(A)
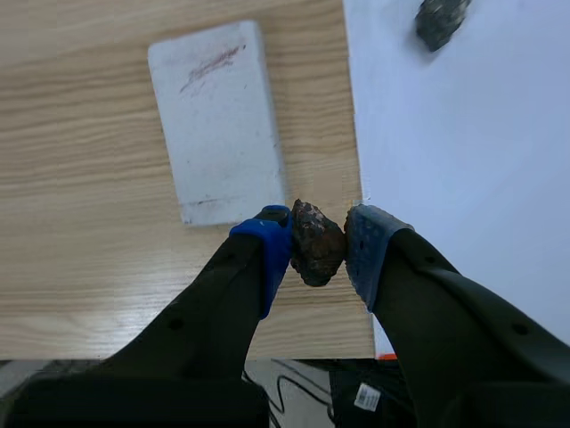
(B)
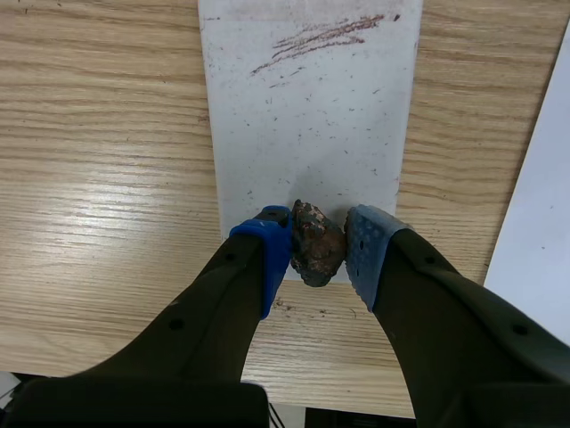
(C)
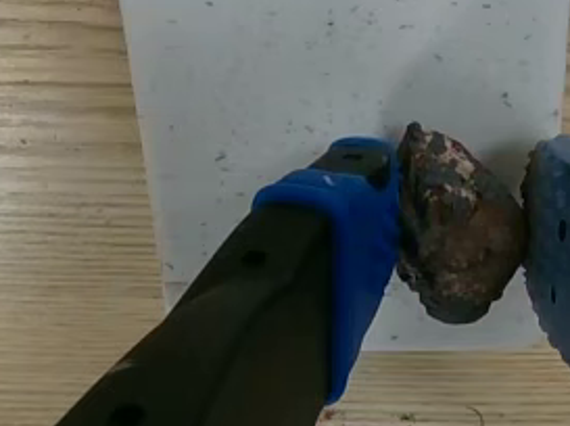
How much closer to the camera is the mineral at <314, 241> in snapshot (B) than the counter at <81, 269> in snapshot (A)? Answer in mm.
107
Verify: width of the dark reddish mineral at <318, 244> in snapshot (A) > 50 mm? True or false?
False.
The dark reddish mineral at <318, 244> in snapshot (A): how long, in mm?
32
